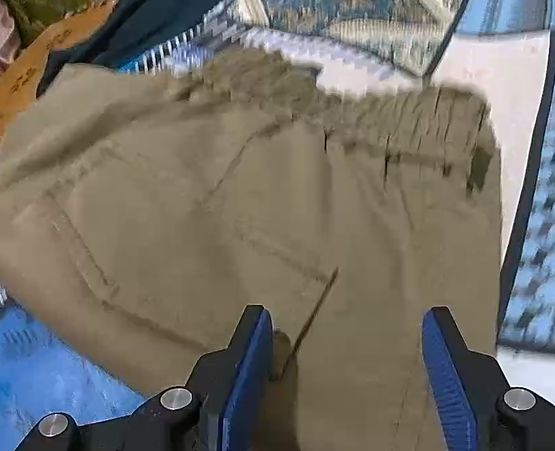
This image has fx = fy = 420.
(1) Judging from the image, how far is the spot at (x=531, y=281) from the spot at (x=203, y=364)?
(a) 315 mm
(b) 211 mm
(c) 471 mm
(d) 142 mm
Solution: d
(2) Judging from the image, how far is the spot at (x=329, y=388) from the spot at (x=445, y=81)?
(a) 544 mm
(b) 120 mm
(c) 255 mm
Solution: c
(3) Judging from the image, how far is the spot at (x=486, y=389) from the spot at (x=372, y=161)?
(a) 145 mm
(b) 94 mm
Solution: a
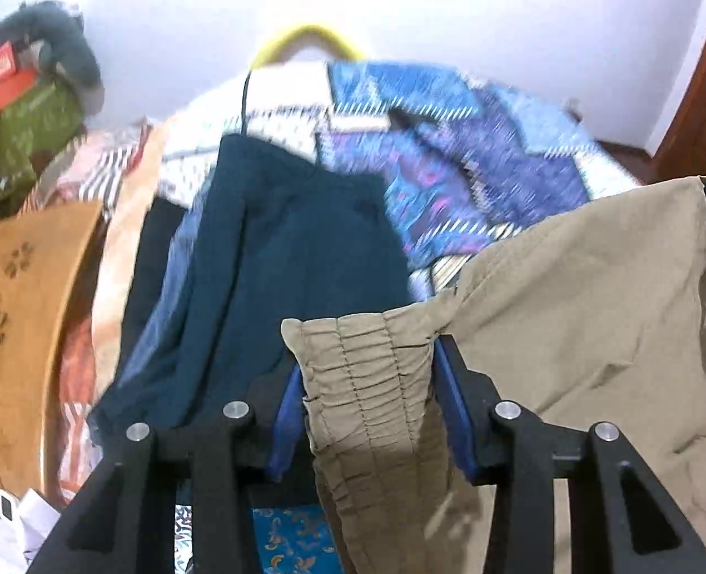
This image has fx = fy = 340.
(4) Judging from the image, how far is the spot at (x=239, y=234) from the spot at (x=311, y=495)?
(a) 446 mm
(b) 212 mm
Solution: b
(5) Judging from the image, how far is the spot at (x=359, y=432) from the spot at (x=163, y=98)?
(a) 485 mm
(b) 1448 mm
(c) 838 mm
Solution: b
(6) Judging from the image, how far is the spot at (x=326, y=477) from the spot at (x=462, y=11)?
(a) 5978 mm
(b) 1421 mm
(c) 2294 mm
(d) 3703 mm
Solution: b
